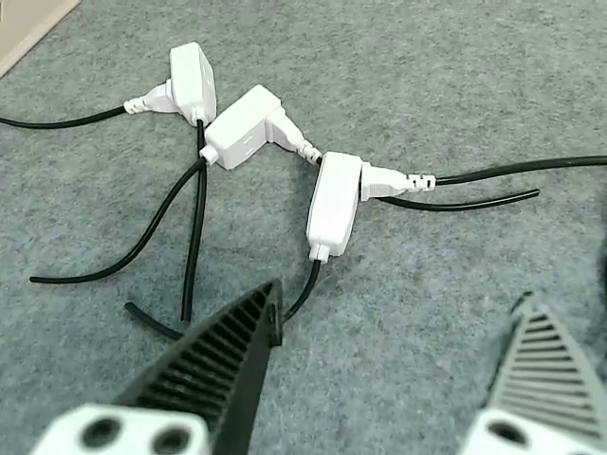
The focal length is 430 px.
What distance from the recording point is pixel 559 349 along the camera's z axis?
0.339 ft

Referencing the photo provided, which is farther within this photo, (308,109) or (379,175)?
(308,109)

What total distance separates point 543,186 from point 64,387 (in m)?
0.263

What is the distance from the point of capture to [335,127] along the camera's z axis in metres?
0.268

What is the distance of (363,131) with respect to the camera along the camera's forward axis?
0.867 ft

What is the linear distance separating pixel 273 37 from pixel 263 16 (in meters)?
0.028

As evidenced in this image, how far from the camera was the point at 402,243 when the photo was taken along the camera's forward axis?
22.3cm

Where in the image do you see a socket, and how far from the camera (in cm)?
(335, 204), 20.6 cm

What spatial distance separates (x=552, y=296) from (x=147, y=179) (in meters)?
0.230

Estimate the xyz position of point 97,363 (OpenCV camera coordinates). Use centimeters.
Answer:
(-9.9, 6.6, 20.9)

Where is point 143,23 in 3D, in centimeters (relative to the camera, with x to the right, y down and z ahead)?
(-12.7, -16.4, 34.6)

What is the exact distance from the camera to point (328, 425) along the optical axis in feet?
0.604

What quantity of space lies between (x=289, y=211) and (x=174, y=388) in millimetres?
164

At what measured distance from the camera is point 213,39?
1.071 ft

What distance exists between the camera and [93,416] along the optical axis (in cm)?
7.3

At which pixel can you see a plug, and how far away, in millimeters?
(379, 181), 215 millimeters

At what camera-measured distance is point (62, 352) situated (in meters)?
0.214

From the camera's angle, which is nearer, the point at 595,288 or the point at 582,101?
the point at 595,288

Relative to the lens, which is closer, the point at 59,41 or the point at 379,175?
the point at 379,175
